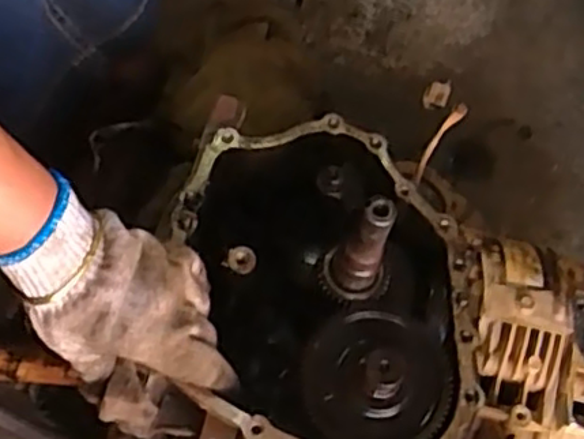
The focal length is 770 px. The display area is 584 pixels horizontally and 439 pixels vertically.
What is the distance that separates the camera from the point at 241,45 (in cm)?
73.5

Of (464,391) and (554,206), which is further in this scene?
(554,206)

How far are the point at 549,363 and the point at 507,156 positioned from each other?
11.94 inches

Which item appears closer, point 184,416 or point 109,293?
point 109,293

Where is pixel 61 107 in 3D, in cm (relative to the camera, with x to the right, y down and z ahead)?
(-19.2, -9.4, 64.7)

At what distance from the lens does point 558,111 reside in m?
0.774

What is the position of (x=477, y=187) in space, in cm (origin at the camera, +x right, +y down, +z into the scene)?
(18.0, -3.1, 73.9)

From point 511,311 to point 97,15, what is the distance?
1.276ft

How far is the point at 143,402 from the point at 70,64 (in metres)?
0.301

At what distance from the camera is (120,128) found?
0.657 meters

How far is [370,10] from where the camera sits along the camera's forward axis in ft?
2.781

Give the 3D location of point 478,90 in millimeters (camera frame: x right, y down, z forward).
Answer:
(195, -134, 794)

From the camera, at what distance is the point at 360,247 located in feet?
1.520

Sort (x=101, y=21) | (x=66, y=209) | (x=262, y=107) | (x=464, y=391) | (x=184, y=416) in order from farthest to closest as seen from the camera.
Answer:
(x=262, y=107)
(x=101, y=21)
(x=184, y=416)
(x=464, y=391)
(x=66, y=209)

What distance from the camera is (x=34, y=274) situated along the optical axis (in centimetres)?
40.0

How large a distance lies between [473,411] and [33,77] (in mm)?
400

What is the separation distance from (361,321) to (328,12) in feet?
1.487

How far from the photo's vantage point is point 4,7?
49.4 centimetres

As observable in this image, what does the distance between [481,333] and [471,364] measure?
0.023 meters

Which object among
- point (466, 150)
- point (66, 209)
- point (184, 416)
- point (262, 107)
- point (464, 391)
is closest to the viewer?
point (66, 209)

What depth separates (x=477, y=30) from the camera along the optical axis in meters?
0.822

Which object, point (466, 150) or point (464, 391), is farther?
point (466, 150)

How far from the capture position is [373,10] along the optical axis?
33.40 inches
